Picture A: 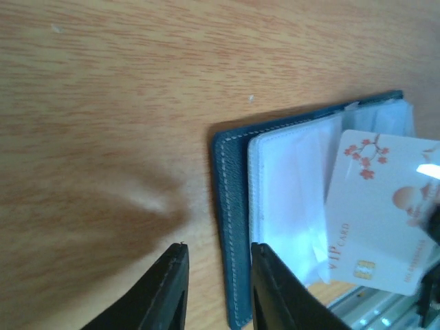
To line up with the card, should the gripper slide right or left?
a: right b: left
a: right
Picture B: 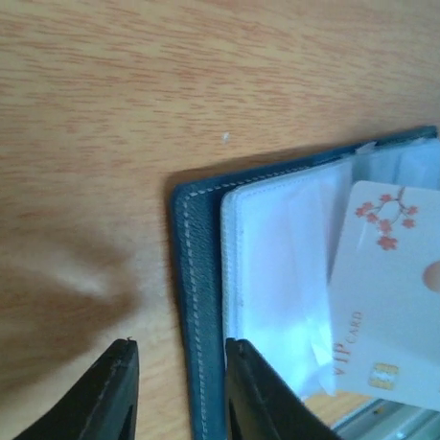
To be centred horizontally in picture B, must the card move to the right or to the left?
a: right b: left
b: left
